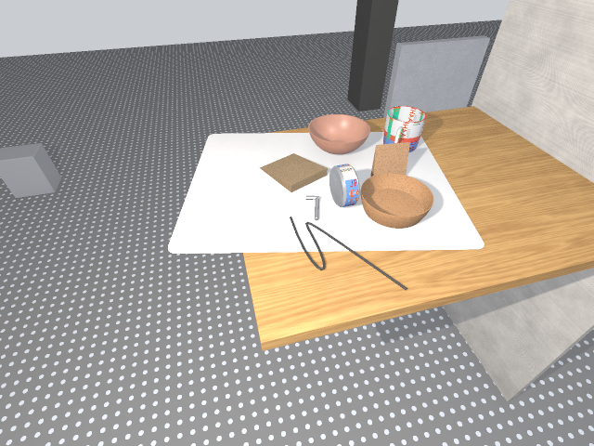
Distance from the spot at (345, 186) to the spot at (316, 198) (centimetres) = 8.8
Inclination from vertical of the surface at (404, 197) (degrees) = 89
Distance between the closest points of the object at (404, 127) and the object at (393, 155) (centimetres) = 5.9
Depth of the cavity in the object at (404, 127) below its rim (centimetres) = 8.3
